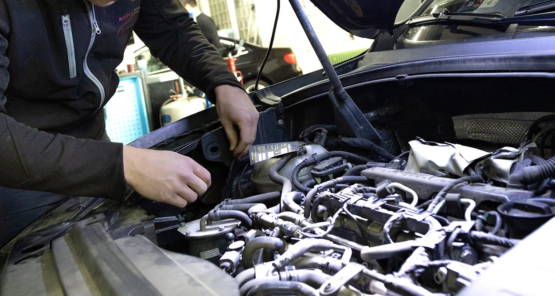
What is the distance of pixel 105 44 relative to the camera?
168 cm

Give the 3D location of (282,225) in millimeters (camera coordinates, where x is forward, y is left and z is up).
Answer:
(1175, -13, -174)

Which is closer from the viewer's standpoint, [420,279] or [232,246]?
[420,279]

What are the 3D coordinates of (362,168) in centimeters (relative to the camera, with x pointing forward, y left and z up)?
(139, -23, -5)

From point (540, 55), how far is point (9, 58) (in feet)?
4.39

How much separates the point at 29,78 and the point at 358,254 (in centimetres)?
105

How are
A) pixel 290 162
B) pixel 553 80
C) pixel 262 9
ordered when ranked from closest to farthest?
pixel 553 80
pixel 290 162
pixel 262 9

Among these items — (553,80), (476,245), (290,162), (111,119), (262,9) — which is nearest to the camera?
(476,245)

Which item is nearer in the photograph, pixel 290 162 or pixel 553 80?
pixel 553 80

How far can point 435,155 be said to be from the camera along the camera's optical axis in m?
1.23

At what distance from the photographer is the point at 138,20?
1.94 metres

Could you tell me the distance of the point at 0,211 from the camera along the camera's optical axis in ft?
4.95

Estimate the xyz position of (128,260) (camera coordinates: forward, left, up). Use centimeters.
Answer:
(98, 27, -21)

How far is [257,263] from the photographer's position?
3.77 feet

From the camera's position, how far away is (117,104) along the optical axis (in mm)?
5425

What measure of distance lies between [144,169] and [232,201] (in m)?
0.26

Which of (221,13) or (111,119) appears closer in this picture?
(111,119)

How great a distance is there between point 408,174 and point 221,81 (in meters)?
0.81

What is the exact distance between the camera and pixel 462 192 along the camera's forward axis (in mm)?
1035

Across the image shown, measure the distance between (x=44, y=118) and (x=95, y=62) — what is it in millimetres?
238

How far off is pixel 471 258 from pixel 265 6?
27.3 ft

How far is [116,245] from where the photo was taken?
3.54 feet

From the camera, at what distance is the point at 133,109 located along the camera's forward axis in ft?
18.2
